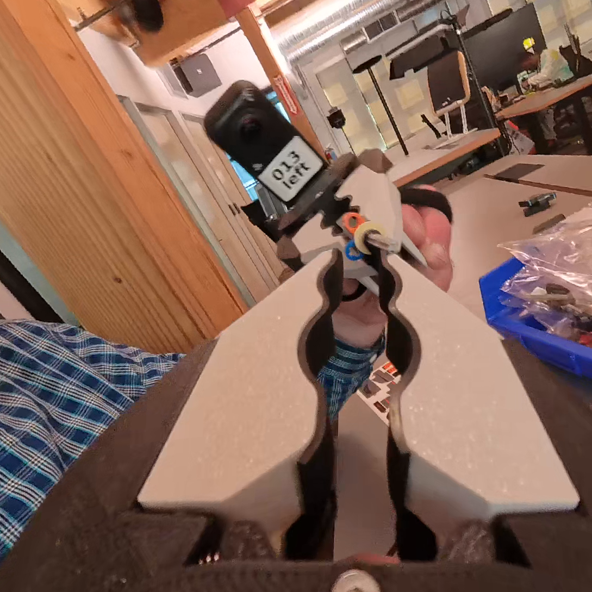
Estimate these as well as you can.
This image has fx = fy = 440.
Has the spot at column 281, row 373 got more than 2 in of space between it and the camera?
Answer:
Yes
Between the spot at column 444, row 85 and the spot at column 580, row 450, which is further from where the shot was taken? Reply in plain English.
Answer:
As for the spot at column 580, row 450 and the spot at column 444, row 85, the farther away is the spot at column 444, row 85.
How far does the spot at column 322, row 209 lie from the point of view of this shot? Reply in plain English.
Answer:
The z-distance from the camera to the spot at column 322, row 209 is 11.1 in.
